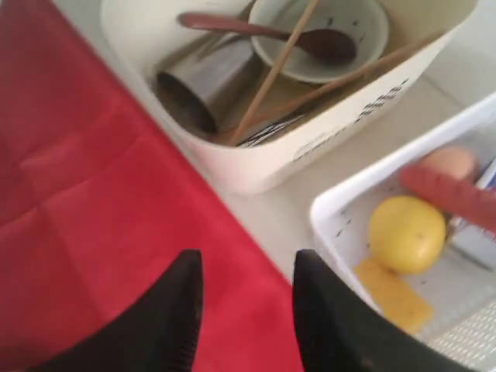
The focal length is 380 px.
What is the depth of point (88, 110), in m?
0.40
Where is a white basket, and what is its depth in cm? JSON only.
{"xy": [459, 290], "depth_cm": 32.3}
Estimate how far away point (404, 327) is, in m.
0.28
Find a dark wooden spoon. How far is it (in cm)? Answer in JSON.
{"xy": [329, 46], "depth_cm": 38.2}
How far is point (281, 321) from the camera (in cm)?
32.3
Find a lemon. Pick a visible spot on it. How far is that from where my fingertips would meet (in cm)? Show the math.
Where the fingertips would meet: pixel (251, 278), depth ≈ 12.0 cm
Lemon: pixel (407, 229), depth ≈ 29.1 cm
Ahead = object depth − fingertip depth = 29.1 − 12.0 = 17.1 cm
Right of the fingertips ≈ 12.0 cm
Down from the fingertips ≈ 1.0 cm
Distance = √(ahead² + right² + down²) = √(17.1² + 12.0² + 1.0²) = 20.9 cm
